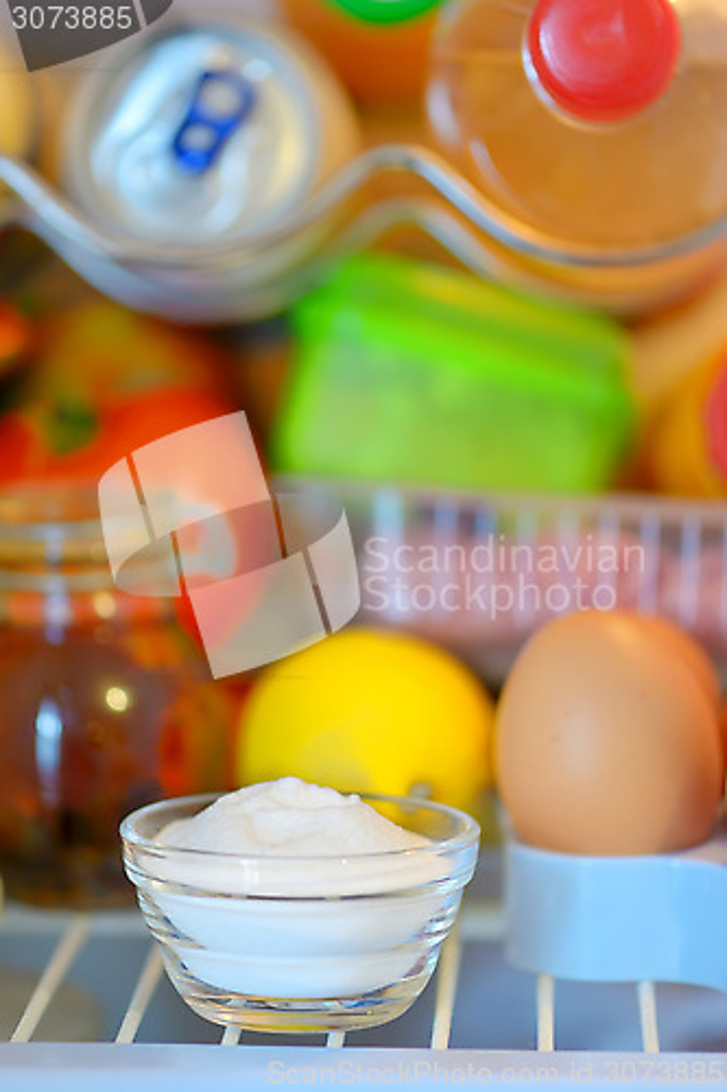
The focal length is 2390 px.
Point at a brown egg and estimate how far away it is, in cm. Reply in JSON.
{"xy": [608, 739], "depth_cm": 54.8}
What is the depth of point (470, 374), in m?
0.681
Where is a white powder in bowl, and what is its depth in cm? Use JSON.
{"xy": [289, 824], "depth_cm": 51.0}
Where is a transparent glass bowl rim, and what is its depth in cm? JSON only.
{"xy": [282, 859], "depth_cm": 49.3}
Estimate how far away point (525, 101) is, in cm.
55.2
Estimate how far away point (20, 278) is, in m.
0.772
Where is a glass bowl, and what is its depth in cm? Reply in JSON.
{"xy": [300, 920], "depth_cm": 49.5}
